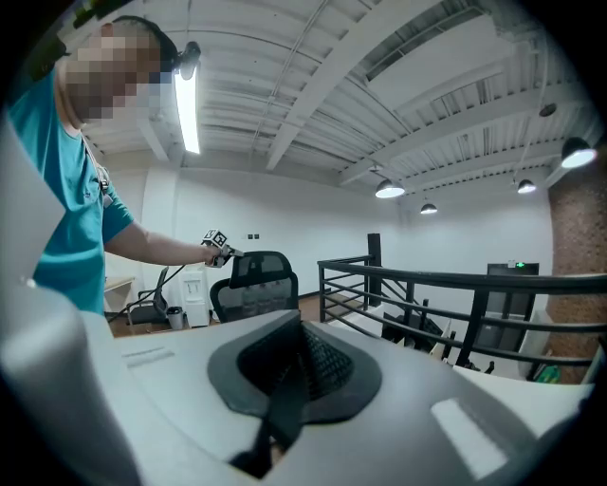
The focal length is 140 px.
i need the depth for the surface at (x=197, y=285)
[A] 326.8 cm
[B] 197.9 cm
B
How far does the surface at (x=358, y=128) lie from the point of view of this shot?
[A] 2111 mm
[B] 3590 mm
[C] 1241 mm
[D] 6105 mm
A
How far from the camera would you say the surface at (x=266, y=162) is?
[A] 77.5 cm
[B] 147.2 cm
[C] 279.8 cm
C
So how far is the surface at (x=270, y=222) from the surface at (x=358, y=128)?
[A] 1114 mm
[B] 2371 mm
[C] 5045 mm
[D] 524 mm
B
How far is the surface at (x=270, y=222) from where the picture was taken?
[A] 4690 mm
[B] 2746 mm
B
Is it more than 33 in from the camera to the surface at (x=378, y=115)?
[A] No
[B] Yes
B
